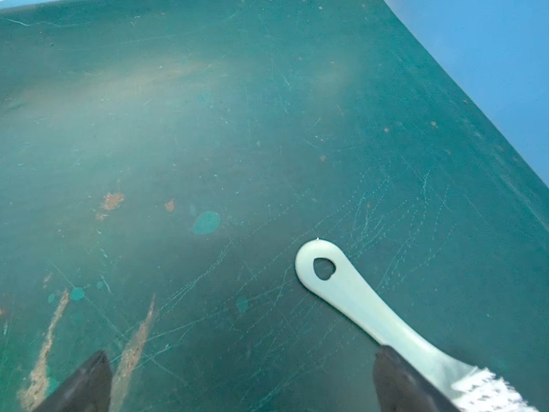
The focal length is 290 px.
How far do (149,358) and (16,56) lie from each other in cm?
29.6

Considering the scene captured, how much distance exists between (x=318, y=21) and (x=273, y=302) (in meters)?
0.271

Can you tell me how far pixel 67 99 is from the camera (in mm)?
224

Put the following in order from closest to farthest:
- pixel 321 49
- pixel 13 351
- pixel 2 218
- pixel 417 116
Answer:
1. pixel 13 351
2. pixel 2 218
3. pixel 417 116
4. pixel 321 49

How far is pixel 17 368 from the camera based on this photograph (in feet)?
0.445

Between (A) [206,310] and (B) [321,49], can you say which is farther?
(B) [321,49]

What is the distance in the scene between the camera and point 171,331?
153 millimetres

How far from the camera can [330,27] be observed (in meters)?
0.298

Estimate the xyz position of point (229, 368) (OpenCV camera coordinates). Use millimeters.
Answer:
(-24, 79, 149)

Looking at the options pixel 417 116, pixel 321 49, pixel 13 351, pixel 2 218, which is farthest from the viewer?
pixel 321 49

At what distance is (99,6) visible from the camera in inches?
11.42

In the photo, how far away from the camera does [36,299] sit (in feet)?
0.496

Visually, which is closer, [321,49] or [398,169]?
[398,169]

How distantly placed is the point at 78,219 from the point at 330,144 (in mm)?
187

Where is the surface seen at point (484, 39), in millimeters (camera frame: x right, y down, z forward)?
(186, -140, 282)

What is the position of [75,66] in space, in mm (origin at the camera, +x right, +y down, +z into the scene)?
(-187, -122, 242)

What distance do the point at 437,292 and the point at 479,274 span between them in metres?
0.030

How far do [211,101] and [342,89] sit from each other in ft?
0.371

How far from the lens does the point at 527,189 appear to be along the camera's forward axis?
0.730ft

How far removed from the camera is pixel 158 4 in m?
0.298

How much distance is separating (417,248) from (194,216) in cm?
14.3

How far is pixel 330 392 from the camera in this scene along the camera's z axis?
0.494ft

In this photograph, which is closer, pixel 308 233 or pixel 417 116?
pixel 308 233
